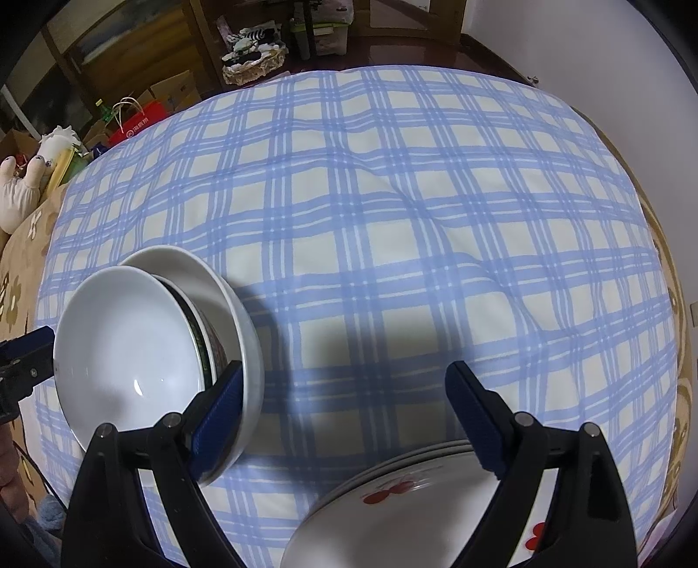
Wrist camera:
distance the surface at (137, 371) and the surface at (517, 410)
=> 0.241 m.
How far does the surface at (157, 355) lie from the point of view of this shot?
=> 0.130 m.
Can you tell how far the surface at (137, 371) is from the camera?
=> 0.127 m.
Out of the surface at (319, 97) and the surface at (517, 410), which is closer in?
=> The surface at (517, 410).
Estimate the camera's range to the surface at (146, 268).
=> 0.125 m.
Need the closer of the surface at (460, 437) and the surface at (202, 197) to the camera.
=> The surface at (460, 437).
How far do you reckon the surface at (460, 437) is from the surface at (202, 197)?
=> 0.261 m.
